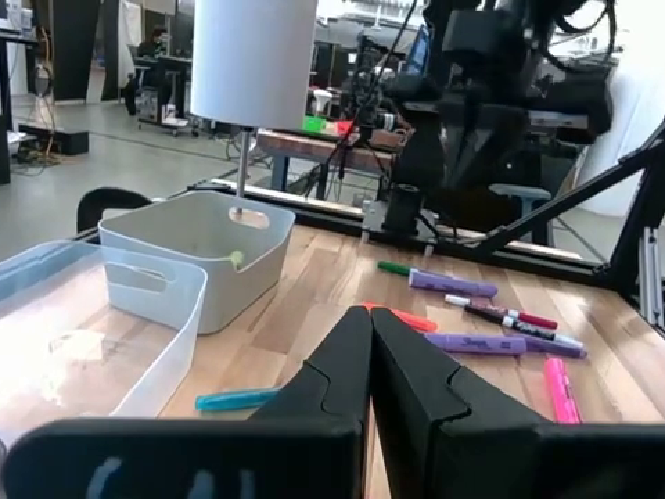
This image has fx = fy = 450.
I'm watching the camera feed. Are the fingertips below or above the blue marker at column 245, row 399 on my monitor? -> above
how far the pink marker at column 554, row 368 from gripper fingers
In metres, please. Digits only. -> 0.395
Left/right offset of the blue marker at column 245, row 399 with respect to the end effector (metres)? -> left 0.077
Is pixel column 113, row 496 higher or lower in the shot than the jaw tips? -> lower
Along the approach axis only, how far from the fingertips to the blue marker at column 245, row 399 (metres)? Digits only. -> 0.179
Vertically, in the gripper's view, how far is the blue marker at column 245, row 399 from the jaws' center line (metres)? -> down 0.159
